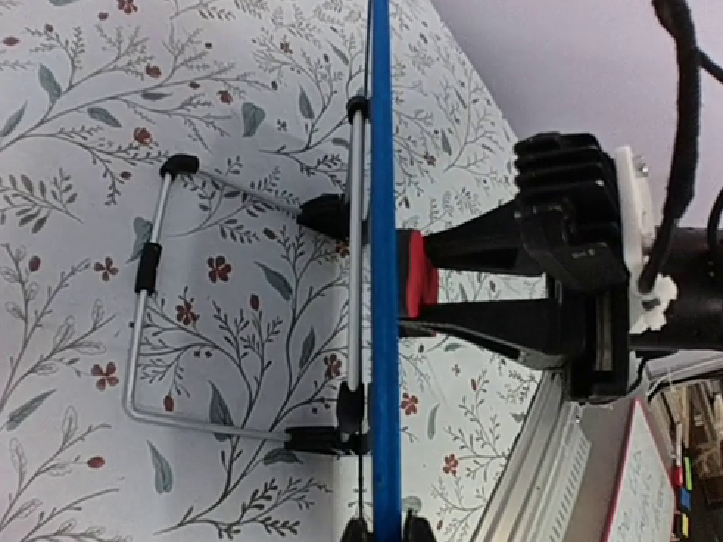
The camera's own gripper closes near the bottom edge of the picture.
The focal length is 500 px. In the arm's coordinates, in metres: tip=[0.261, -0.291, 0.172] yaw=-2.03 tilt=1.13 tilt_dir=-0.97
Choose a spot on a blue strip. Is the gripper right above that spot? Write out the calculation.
Blue strip: pixel (385, 389)
Where the gripper would land: (130, 507)
Offset right in the image ≈ -0.008 m (as if seen from straight overhead; perspective puts the point's pixel right of the landing spot)
Offset up in the image ≈ 0.030 m
Image right, in the arm's axes = (cos(yaw), sin(yaw)) = (cos(-2.03), sin(-2.03)) = (-0.443, -0.896)
Image up, in the arm's axes = (-sin(yaw), cos(yaw)) = (0.896, -0.443)
Move = offset right × image right + offset up × image up = -0.008 × (-0.443, -0.896) + 0.030 × (0.896, -0.443) = (0.030, -0.006) m
Target = tip + move = (0.261, -0.291) + (0.030, -0.006) = (0.291, -0.297) m
Distance to move = √(0.030² + (-0.006)²) = 0.031 m
Lined up (within 0.02 m)? 0.031 ≥ 0.02, so no
